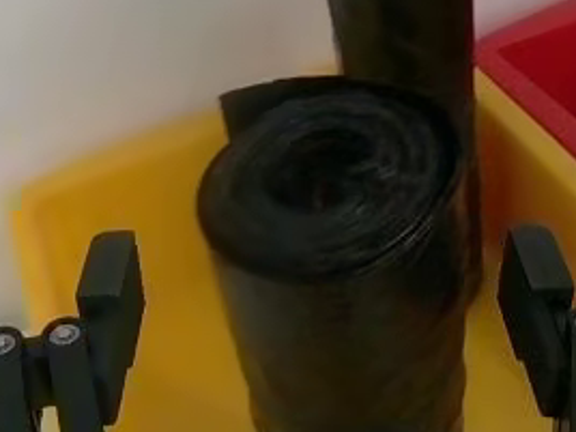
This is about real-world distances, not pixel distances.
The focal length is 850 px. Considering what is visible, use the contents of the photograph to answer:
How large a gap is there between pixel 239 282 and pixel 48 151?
0.616 ft

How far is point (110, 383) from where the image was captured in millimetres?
154

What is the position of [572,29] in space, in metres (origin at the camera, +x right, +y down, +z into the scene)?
(0.115, -0.075, 0.336)

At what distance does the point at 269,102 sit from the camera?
0.162 meters

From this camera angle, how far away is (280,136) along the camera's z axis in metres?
0.152

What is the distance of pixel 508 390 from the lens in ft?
0.955

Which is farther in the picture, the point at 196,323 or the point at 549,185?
the point at 196,323

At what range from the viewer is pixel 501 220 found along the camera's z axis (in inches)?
12.19

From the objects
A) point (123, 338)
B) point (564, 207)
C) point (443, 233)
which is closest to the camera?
point (443, 233)

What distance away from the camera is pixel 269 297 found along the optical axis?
137mm

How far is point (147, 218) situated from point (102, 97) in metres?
0.048

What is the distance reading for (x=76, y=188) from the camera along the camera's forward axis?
300mm

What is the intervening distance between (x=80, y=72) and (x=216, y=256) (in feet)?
0.562

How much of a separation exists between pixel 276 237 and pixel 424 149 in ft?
0.101

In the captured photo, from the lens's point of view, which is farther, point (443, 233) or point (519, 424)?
point (519, 424)

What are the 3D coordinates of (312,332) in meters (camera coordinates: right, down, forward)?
(0.004, 0.019, 0.141)

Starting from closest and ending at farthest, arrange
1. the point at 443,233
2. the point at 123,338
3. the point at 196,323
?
the point at 443,233
the point at 123,338
the point at 196,323

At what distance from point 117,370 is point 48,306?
0.366 ft

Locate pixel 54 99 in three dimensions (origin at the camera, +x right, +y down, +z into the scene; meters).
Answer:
(-0.081, -0.041, 0.294)

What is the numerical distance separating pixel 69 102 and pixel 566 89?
20.2 centimetres

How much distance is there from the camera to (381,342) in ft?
0.472

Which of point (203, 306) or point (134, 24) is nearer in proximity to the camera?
point (134, 24)

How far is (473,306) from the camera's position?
1.049 feet
